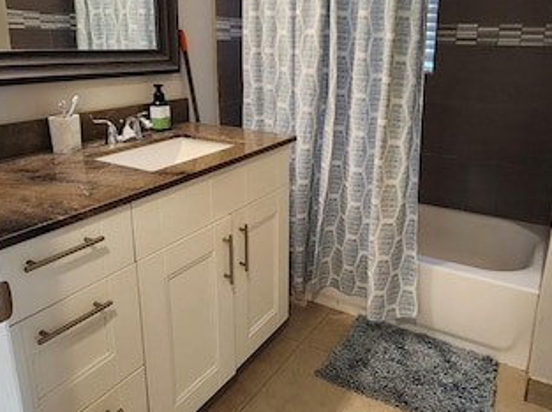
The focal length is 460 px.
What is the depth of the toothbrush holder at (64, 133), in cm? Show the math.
Edge pixels: (64, 114), (64, 153)
Physical size ≈ 12.3 cm
Apparent size = 153 − 114 = 39 px
Depth = focal length × physical size ÷ apparent size = 460 × 12.3 ÷ 39 = 145.1 cm
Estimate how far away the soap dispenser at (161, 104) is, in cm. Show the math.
Edge pixels: (158, 83), (161, 131)
Physical size ≈ 18.3 cm
Apparent size = √((161 − 158)² + (131 − 83)²) = 48 px
Depth = focal length × physical size ÷ apparent size = 460 × 18.3 ÷ 48 = 175.4 cm
